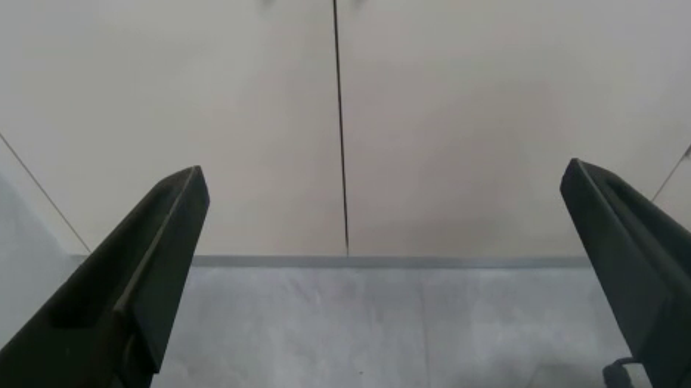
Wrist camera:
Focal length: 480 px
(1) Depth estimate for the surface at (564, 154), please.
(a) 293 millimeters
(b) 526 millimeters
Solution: b
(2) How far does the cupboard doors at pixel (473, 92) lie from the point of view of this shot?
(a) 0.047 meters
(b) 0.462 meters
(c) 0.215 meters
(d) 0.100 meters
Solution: b
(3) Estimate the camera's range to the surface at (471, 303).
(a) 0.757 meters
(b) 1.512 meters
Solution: a
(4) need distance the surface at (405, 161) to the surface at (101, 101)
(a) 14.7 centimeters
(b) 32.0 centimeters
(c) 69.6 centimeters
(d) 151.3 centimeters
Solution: b
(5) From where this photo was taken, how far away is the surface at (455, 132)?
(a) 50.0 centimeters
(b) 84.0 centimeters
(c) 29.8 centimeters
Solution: a
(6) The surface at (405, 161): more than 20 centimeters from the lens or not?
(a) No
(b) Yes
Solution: b
